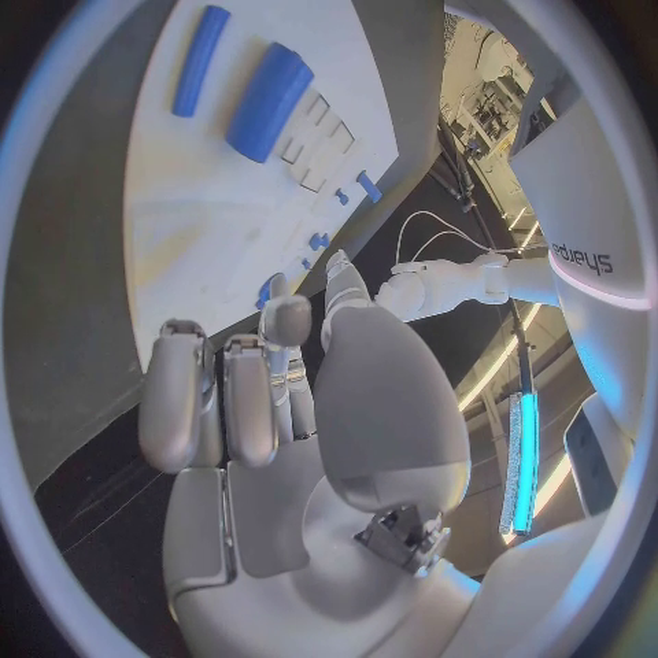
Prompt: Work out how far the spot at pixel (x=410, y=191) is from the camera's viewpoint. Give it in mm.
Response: 588 mm.

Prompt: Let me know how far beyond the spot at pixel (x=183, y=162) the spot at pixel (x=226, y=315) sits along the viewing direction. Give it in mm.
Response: 222 mm.

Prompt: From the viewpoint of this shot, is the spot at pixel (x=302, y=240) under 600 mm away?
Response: Yep.

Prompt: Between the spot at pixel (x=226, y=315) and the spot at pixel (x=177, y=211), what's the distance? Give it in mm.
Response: 215 mm.

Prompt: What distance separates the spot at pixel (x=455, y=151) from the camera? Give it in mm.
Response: 446 mm.

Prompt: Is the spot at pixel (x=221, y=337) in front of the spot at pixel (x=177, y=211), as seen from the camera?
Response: Nope.

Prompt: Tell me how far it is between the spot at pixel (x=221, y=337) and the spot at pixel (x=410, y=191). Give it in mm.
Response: 740 mm.

